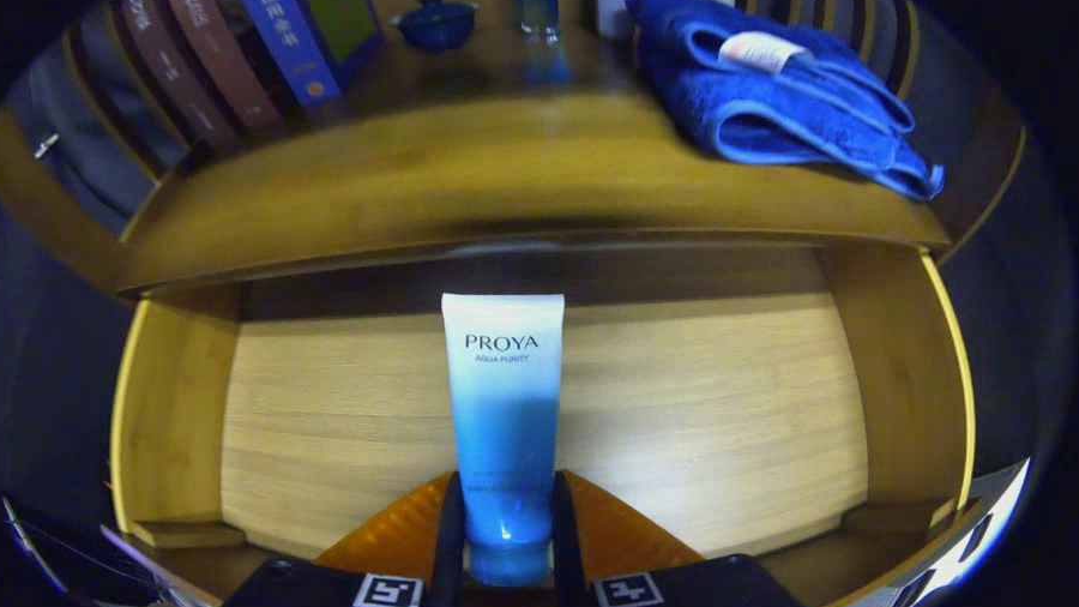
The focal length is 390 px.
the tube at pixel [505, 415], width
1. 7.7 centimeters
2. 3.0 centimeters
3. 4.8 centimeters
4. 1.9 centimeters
2
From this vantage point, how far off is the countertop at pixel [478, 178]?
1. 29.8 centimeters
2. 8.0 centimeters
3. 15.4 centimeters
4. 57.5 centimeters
3
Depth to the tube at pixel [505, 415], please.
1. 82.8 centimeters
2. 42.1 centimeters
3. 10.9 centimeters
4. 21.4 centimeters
3
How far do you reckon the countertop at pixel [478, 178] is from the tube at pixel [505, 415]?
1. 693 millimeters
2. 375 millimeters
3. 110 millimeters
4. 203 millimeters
3
